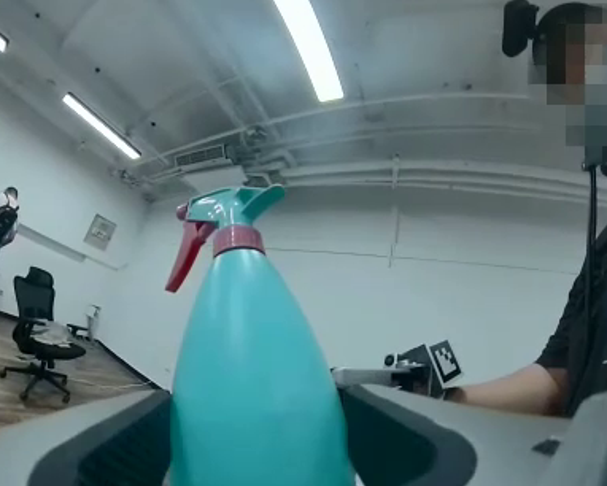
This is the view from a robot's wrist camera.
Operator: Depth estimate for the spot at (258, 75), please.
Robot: About 269cm.
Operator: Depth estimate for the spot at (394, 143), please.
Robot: About 338cm.
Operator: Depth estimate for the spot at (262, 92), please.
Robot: About 292cm.
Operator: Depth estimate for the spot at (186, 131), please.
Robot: About 359cm.
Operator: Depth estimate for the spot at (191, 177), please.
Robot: About 358cm.
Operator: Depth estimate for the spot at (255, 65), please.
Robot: About 257cm.
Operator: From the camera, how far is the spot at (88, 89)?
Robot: About 243cm.
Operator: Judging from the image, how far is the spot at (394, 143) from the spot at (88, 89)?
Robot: About 464cm.
